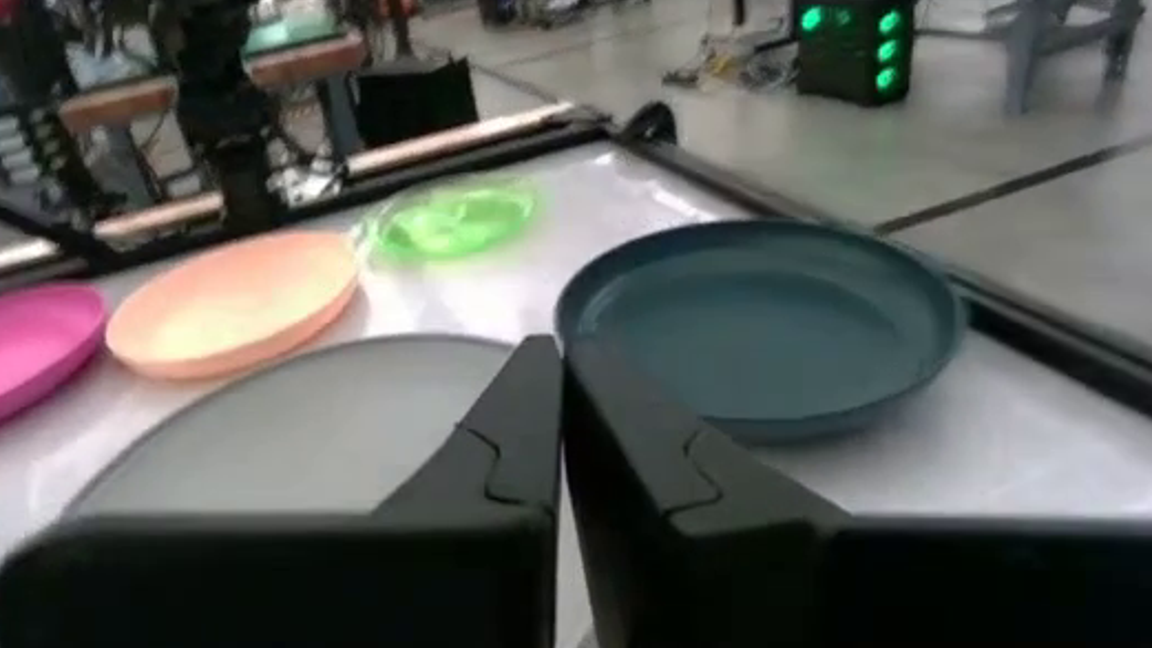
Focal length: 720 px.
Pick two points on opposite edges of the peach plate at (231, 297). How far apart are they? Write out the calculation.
True size ≈ 18.2 cm
Edges: (110, 350), (360, 267)
Size in pixels = √((360 − 110)² + (350 − 267)²) = 263 px
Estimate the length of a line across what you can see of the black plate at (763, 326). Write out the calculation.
True size ≈ 19.0 cm
Edges: (560, 331), (960, 331)
Size in pixels = 960 − 560 = 400 px
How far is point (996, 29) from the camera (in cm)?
325.7
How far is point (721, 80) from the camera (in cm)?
412.0
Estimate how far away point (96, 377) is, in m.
0.502
